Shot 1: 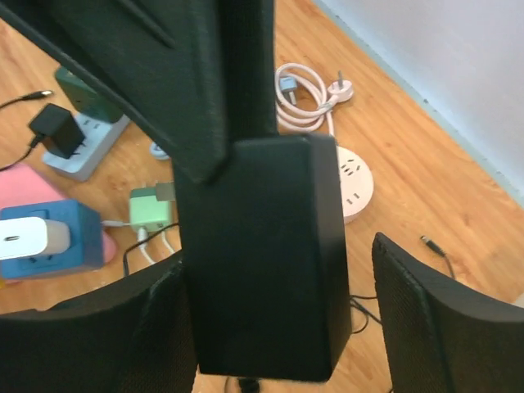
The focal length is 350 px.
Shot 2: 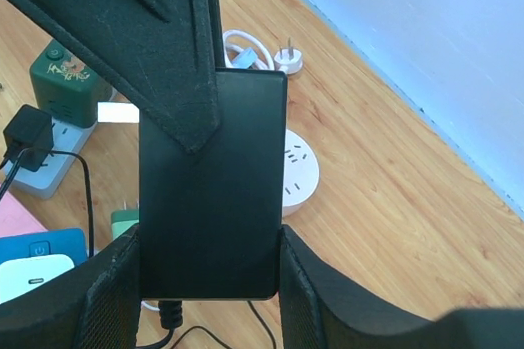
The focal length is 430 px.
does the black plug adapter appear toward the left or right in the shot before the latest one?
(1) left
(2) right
1
